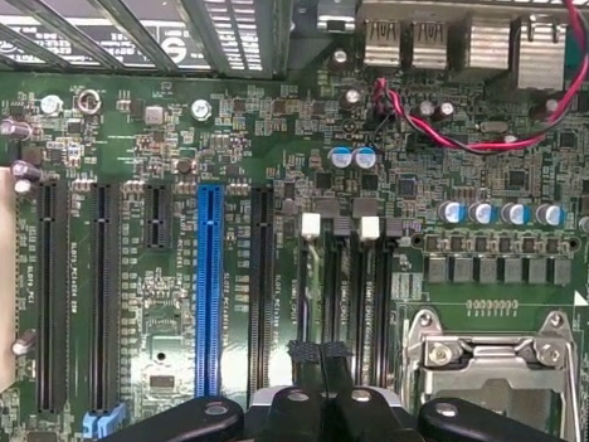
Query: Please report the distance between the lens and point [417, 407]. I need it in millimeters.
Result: 205
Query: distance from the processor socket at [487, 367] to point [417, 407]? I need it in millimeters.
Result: 33
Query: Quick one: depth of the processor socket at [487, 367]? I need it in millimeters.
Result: 200
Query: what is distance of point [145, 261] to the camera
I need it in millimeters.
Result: 199
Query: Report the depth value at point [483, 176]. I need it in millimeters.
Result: 202
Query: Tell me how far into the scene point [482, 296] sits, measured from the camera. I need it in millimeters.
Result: 205
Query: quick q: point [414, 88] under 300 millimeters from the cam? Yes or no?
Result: Yes.
